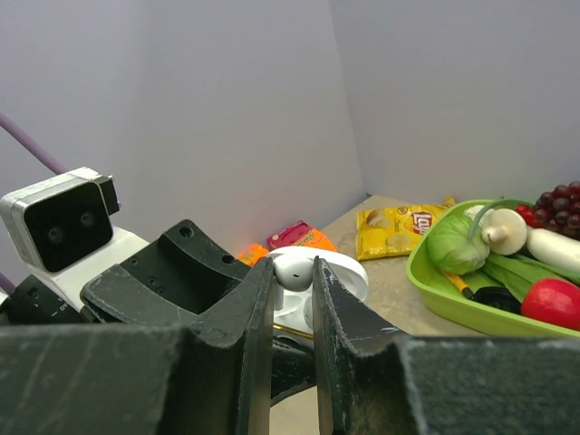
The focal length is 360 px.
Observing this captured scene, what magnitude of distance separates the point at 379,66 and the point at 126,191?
1.933 ft

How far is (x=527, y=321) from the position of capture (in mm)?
435

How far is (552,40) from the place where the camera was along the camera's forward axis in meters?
0.514

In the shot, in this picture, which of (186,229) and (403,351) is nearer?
(403,351)

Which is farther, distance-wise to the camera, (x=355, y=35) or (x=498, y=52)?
(x=355, y=35)

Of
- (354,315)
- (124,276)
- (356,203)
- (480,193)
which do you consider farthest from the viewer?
(356,203)

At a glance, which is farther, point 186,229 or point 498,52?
point 498,52

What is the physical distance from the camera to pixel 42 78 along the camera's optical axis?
55.3 centimetres

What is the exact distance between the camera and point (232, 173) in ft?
2.568

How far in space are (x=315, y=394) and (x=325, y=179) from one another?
1.816ft

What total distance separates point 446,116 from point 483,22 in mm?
178

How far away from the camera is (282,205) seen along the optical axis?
0.881 m

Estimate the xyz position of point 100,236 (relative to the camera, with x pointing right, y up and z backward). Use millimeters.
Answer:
(-115, -8, -206)

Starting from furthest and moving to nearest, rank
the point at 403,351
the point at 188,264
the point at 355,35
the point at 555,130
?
the point at 355,35 → the point at 555,130 → the point at 188,264 → the point at 403,351

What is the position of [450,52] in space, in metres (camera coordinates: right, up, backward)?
(0.279, 0.310, -0.641)

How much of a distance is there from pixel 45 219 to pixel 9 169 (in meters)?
0.513

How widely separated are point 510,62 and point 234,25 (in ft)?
1.655

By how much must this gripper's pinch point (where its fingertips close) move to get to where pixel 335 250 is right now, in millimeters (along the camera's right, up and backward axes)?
(85, -42, -626)

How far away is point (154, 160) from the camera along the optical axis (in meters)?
0.683

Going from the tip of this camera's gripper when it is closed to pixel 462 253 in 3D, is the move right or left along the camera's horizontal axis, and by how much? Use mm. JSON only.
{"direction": "right", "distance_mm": 271}

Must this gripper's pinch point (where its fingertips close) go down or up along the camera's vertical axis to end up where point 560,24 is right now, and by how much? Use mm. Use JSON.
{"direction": "up", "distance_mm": 298}

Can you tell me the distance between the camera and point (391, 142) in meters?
0.861

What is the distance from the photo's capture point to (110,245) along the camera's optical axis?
0.693 ft

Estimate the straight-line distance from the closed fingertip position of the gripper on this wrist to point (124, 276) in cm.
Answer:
9.0

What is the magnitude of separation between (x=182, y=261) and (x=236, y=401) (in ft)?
0.521

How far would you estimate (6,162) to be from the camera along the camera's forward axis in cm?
55.5

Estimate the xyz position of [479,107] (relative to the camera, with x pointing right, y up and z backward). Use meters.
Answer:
(0.335, 0.212, -0.647)
